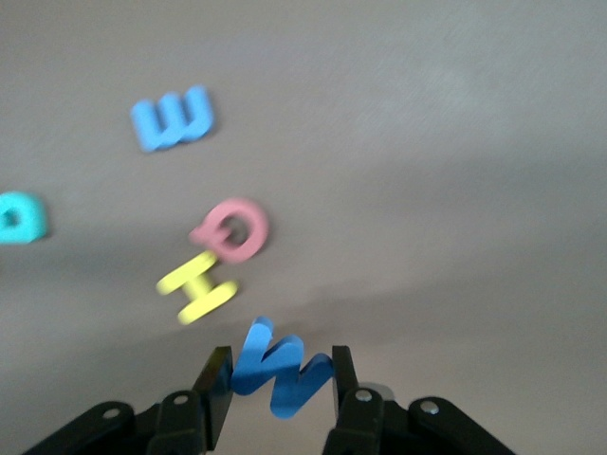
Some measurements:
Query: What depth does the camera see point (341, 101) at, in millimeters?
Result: 196 millimeters
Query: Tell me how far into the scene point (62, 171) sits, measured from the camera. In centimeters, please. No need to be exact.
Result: 19 centimeters
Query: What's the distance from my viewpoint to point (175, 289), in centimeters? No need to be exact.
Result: 20 centimeters
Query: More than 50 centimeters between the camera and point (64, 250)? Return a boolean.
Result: False
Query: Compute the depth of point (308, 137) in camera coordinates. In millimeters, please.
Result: 198 millimeters
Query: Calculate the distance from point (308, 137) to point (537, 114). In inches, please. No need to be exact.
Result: 5 inches
